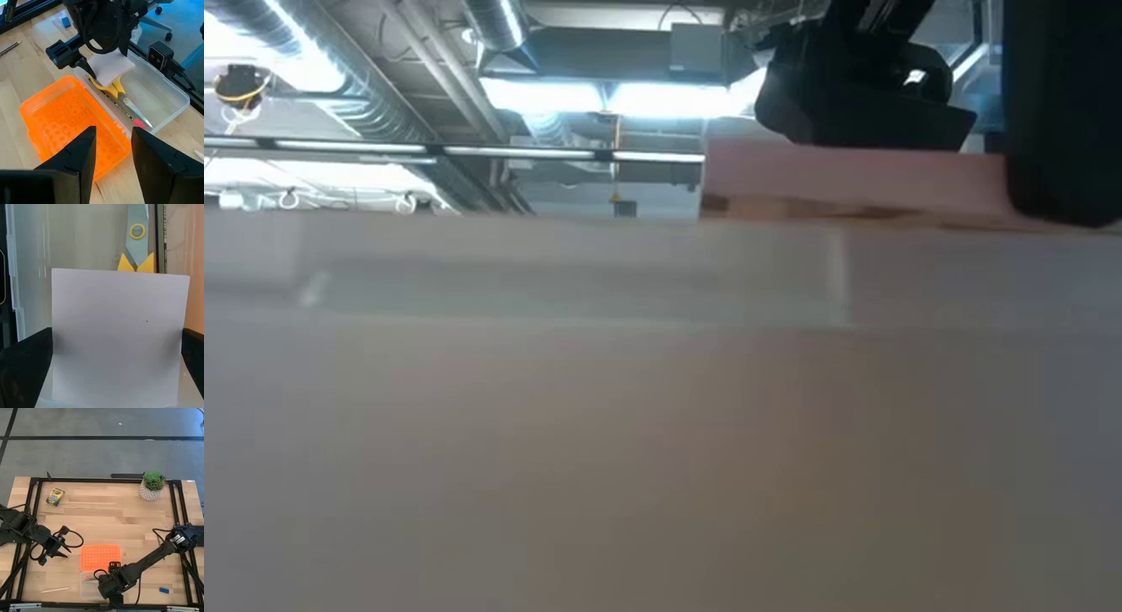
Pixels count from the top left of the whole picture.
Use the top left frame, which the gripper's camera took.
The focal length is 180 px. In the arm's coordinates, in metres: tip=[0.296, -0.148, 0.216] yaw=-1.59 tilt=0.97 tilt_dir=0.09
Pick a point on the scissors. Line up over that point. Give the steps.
Scissors: at (122, 99)
Going straight down, the gripper lands at: (126, 196)
Error right in the image ≈ 0.007 m (measured parallel to the ground, though from here the point appears left of the landing spot)
Error up in the image ≈ 0.181 m
Image right, in the arm's axes = (cos(yaw), sin(yaw)) = (cos(-1.59), sin(-1.59)) = (-0.019, -1.000)
Image up, in the arm's axes = (-sin(yaw), cos(yaw)) = (1.000, -0.019)
Move = error right * image right + error up * image up = 0.007 * (-0.019, -1.000) + 0.181 * (1.000, -0.019) = (0.181, -0.010) m
New position = tip + move = (0.296, -0.148) + (0.181, -0.010) = (0.477, -0.158) m
Length of the move = sqrt(0.181^2 + (-0.010)^2) = 0.181 m
Lined up before the move (within 0.02 m)? 0.181 >= 0.02, so no
